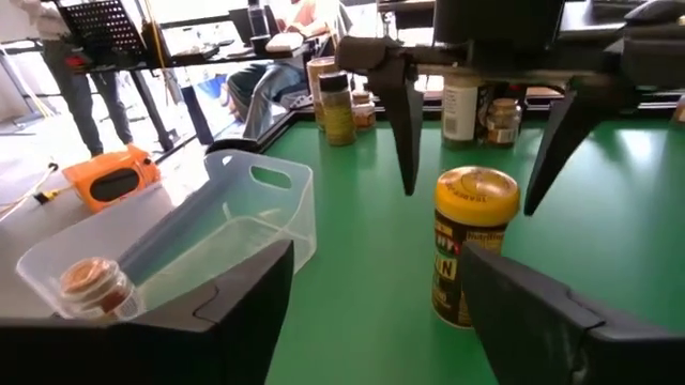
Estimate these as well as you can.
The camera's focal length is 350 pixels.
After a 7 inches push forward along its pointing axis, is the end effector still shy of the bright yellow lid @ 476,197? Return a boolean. false
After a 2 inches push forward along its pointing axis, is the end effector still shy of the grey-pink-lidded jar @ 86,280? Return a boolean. true
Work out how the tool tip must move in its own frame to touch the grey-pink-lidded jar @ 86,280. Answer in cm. You'd move 19.8 centimeters left, 8.7 centimeters down and 11.5 centimeters forward.
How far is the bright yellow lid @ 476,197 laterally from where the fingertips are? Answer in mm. Just about 63 millimeters right.
